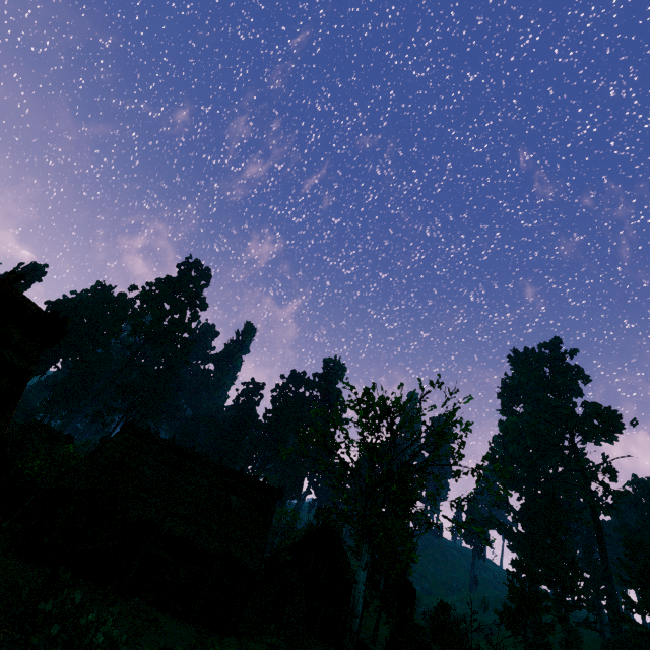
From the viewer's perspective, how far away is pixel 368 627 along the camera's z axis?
54.1 m

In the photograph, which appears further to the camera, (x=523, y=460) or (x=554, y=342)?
(x=554, y=342)

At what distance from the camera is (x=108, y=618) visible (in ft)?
43.1

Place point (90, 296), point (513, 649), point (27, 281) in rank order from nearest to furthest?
point (513, 649)
point (27, 281)
point (90, 296)

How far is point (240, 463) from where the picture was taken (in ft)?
259

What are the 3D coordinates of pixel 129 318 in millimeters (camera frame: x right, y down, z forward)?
(-41771, -1410, 69438)

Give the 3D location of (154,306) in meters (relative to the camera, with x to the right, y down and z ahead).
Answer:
(-37.88, -4.18, 72.38)

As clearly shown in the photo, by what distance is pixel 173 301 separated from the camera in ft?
240

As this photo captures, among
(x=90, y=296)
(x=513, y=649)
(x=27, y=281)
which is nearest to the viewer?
(x=513, y=649)

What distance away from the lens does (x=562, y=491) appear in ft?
235

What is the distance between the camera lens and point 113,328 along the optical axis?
66.8 metres

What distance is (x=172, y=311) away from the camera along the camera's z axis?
7275cm

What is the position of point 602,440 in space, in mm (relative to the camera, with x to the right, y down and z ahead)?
(55288, 22944, 64688)

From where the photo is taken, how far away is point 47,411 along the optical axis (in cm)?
6688

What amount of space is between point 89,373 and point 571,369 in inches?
4317

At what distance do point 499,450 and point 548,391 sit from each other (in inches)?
721

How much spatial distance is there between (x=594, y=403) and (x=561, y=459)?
17.8 m

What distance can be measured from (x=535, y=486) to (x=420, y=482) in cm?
6112

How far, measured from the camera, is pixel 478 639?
193 feet

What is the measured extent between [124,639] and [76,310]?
3168 inches

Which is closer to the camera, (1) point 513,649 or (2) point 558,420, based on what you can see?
(1) point 513,649

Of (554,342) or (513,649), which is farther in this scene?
(554,342)

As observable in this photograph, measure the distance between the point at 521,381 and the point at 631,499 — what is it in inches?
1369
